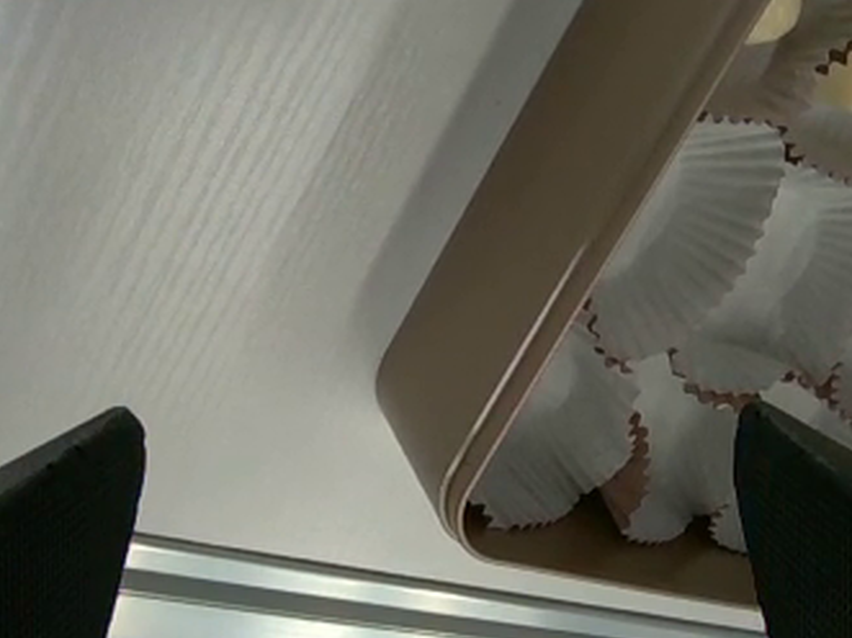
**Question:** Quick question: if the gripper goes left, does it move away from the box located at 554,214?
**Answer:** Yes.

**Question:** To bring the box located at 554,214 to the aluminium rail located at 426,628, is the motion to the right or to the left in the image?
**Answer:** left

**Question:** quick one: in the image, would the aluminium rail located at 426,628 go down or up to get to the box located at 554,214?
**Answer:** up

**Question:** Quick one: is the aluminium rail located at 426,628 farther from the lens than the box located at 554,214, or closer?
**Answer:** farther

